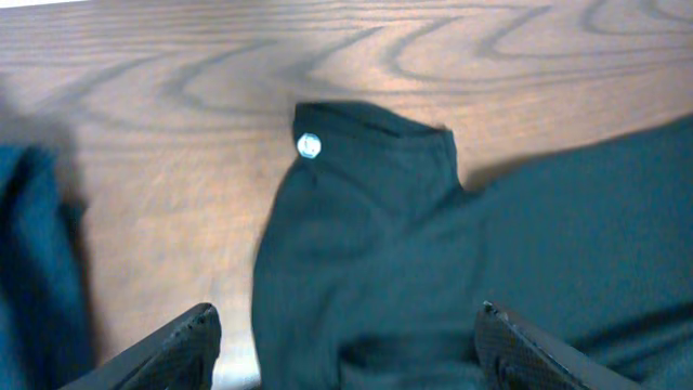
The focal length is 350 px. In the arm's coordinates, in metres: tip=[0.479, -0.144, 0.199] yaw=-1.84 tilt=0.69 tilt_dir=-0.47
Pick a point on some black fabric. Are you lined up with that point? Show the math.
Black fabric: pixel (47, 355)
Going straight down, the gripper lands at: (306, 289)
Error right in the image ≈ -0.169 m
Error up in the image ≈ -0.042 m
Image right, in the arm's axes = (cos(yaw), sin(yaw)) = (cos(-1.84), sin(-1.84)) = (-0.266, -0.964)
Image up, in the arm's axes = (-sin(yaw), cos(yaw)) = (0.964, -0.266)
Move = error right × image right + error up × image up = -0.169 × (-0.266, -0.964) + (-0.042) × (0.964, -0.266) = (0.004, 0.174) m
New position = tip + move = (0.479, -0.144) + (0.004, 0.174) = (0.483, 0.030) m
Distance to move = √(0.004² + 0.174²) = 0.174 m
Lined up (within 0.02 m)? 0.174 ≥ 0.02, so no
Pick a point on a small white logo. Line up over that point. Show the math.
Small white logo: pixel (309, 145)
Going straight down, the gripper lands at: (306, 289)
Error right in the image ≈ -0.003 m
Error up in the image ≈ 0.124 m
Image right, in the arm's axes = (cos(yaw), sin(yaw)) = (cos(-1.84), sin(-1.84)) = (-0.266, -0.964)
Image up, in the arm's axes = (-sin(yaw), cos(yaw)) = (0.964, -0.266)
Move = error right × image right + error up × image up = -0.003 × (-0.266, -0.964) + 0.124 × (0.964, -0.266) = (0.120, -0.030) m
New position = tip + move = (0.479, -0.144) + (0.120, -0.030) = (0.599, -0.174) m
Distance to move = √(0.120² + (-0.030)²) = 0.124 m
Lined up before the move (within 0.02 m)? 0.124 ≥ 0.02, so no
